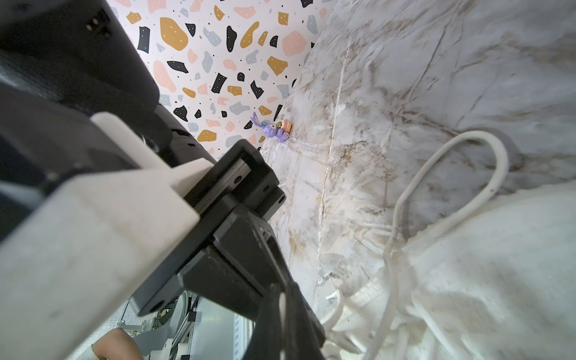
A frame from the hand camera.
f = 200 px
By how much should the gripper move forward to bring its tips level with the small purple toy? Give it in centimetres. approximately 37.8 centimetres
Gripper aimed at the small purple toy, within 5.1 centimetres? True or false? true
